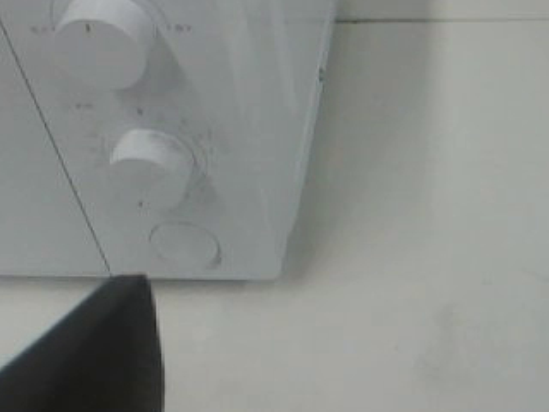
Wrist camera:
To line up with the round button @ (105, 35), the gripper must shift left.
